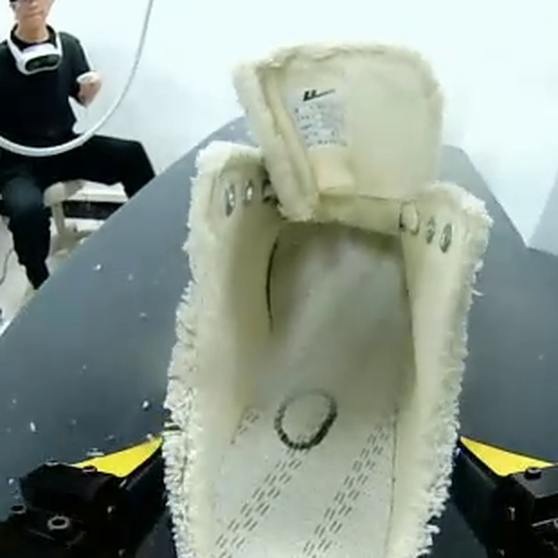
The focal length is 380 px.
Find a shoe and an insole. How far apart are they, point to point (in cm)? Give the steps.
Shoe: pixel (319, 364), depth ≈ 17.5 cm
Insole: pixel (303, 479), depth ≈ 12.8 cm
Gap in the image plane ≈ 3.7 cm
Depth gap = 17.5 - 12.8 = 4.7 cm
Straight-line distance = sqrt(gap in the image plane^2 + depth gap^2) = sqrt(3.7^2 + 4.7^2) = 6.0 cm
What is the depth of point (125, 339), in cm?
17.9
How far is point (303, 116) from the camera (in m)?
0.156
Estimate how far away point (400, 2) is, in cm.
100.2
